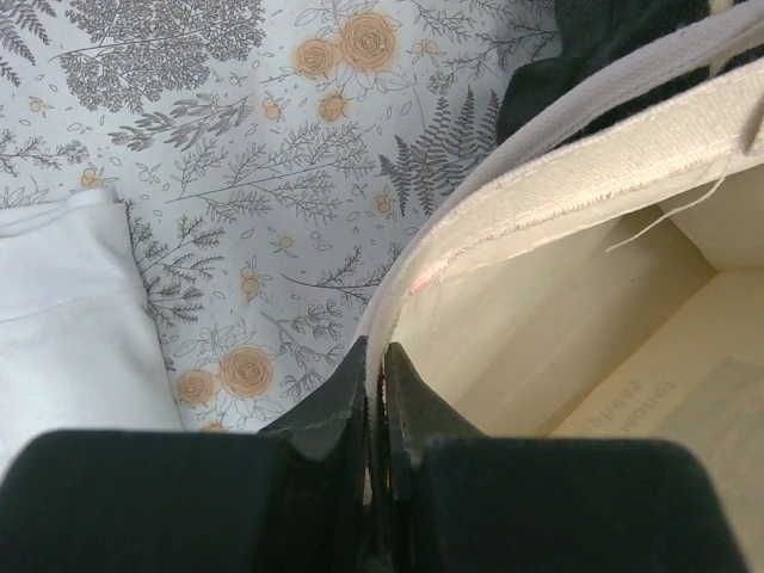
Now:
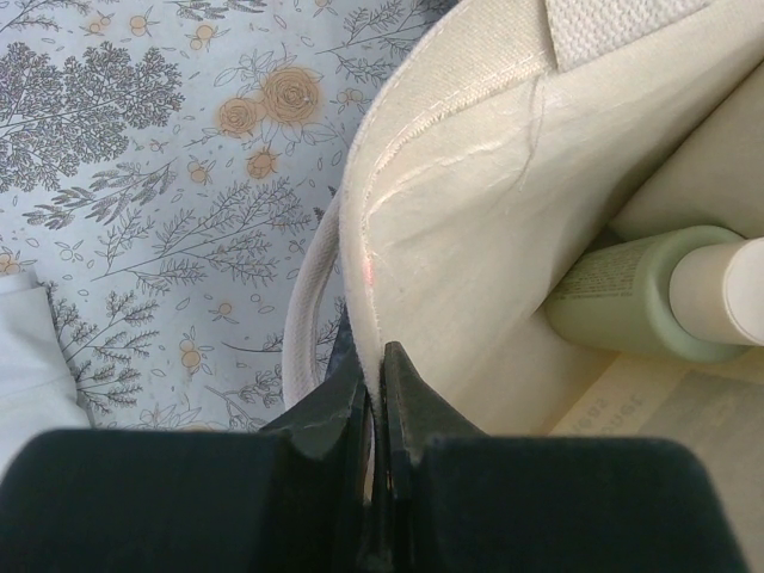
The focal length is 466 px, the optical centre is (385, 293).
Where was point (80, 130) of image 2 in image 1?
[165, 57]
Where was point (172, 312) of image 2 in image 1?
[237, 240]
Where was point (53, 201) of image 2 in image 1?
[136, 123]
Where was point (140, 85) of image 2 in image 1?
[224, 18]
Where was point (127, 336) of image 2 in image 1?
[194, 257]
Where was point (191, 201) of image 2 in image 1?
[263, 136]
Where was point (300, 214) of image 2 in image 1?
[365, 159]
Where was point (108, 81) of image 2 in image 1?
[194, 11]
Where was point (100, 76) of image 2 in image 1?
[188, 6]
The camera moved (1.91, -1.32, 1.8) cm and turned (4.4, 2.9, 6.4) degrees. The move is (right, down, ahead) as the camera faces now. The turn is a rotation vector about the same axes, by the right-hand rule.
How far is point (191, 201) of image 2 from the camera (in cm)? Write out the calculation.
Match in image 1: (263, 136)
Lens distortion: small
Without the rotation = (263, 136) rotated by (-4.4, -2.9, -6.4) degrees = (226, 188)
Parallax in x = 226 - 191 = 35 px
Pixels from centre = 226 - 385 = -159 px
Depth = (focal length * move right - pixels from centre * move ahead) / parallax = (466 * 1.91 - (-159) * 1.8) / 35 = (890.06 - (-286.2)) / 35 = 1176.26 / 35 = 33.6 cm
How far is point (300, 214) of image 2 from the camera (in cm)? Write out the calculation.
Match in image 1: (365, 159)
Lens distortion: small
Without the rotation = (365, 159) rotated by (-4.4, -2.9, -6.4) degrees = (329, 201)
Parallax in x = 329 - 300 = 29 px
Pixels from centre = 329 - 385 = -56 px
Depth = (focal length * move right - pixels from centre * move ahead) / parallax = (466 * 1.91 - (-56) * 1.8) / 29 = (890.06 - (-100.8)) / 29 = 990.86 / 29 = 34.2 cm
